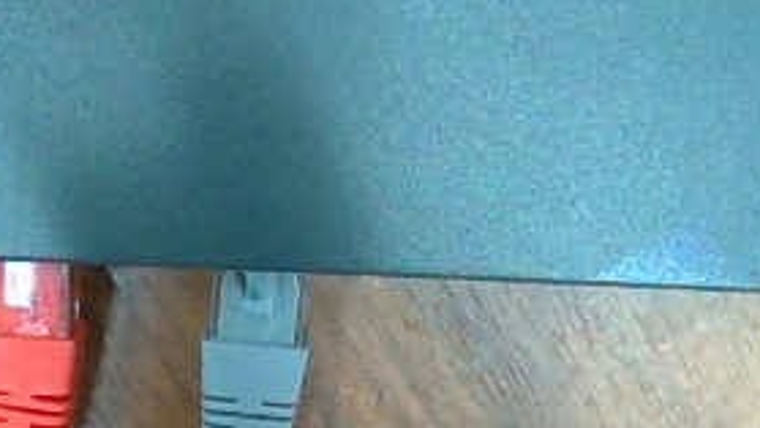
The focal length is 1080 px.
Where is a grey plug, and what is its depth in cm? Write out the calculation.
Location: (251, 383)
Opposite edges: (202, 380), (303, 380)
Size in the image = 303 - 202 = 101 px
Real size ≈ 1.2 cm
Depth = focal length × real size / size in the image = 1080 × 1.2 / 101 = 12.8 cm
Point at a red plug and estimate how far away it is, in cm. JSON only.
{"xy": [28, 383], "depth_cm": 13.7}
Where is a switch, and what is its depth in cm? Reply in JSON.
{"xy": [339, 14], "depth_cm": 10.9}
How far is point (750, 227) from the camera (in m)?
0.115
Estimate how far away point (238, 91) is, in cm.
11.1
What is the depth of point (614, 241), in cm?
11.6
